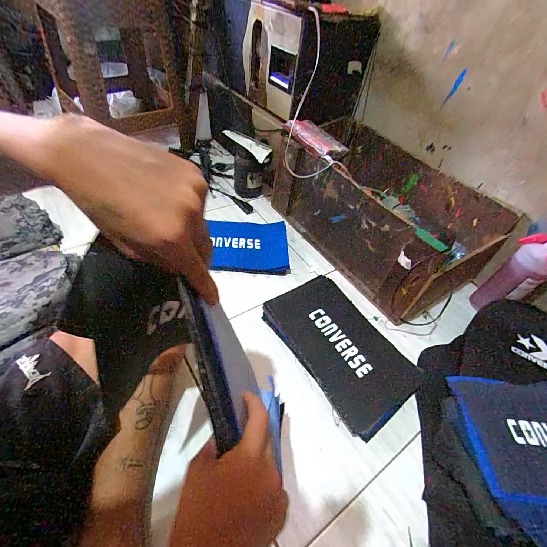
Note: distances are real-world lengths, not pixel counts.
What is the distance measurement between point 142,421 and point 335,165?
693 millimetres

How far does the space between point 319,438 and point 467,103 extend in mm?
883

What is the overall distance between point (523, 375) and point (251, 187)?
90.2 centimetres

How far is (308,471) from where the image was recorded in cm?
47.7

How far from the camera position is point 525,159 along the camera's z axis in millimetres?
678

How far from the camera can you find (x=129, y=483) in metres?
0.395

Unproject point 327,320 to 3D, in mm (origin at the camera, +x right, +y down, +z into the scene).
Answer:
(123, 109, 654)

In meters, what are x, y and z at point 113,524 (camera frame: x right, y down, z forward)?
(-0.206, 0.323, 0.365)

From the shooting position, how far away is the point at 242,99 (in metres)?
1.055

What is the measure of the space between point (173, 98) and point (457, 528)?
159.2 centimetres

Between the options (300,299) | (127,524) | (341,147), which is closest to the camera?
(127,524)

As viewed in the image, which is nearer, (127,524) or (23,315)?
(127,524)

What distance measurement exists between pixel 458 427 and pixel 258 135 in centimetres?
103.1

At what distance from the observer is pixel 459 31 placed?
2.352 feet

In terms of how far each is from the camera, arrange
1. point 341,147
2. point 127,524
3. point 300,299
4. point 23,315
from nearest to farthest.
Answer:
point 127,524
point 23,315
point 300,299
point 341,147

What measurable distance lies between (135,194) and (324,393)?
1.686 feet

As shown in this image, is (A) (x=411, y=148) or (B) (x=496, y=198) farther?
(A) (x=411, y=148)

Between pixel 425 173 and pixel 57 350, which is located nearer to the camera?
pixel 57 350

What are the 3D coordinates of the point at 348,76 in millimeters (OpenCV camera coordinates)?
(251, -655, 945)

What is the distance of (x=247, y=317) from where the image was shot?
0.664 m

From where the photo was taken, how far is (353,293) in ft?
2.533

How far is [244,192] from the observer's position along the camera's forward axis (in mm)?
1026

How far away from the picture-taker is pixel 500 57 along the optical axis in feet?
2.135
